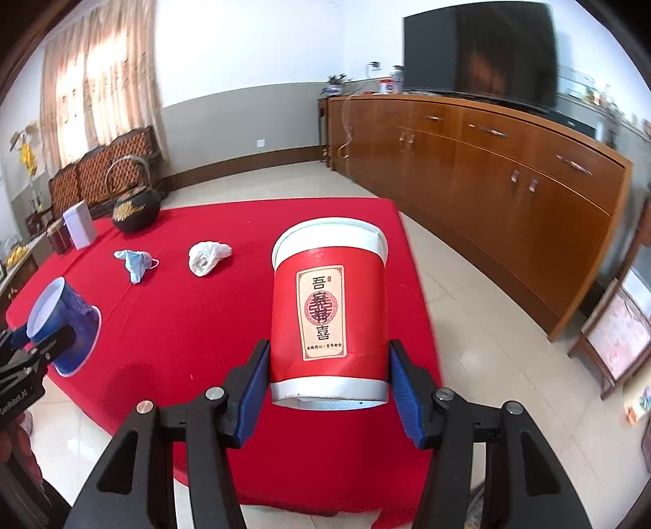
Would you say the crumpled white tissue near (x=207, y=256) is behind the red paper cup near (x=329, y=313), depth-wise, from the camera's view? yep
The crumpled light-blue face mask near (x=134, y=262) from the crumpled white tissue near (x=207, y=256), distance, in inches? 5.3in
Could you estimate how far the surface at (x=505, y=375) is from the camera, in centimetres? 62.4cm
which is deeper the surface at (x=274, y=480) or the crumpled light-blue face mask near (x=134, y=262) the crumpled light-blue face mask near (x=134, y=262)
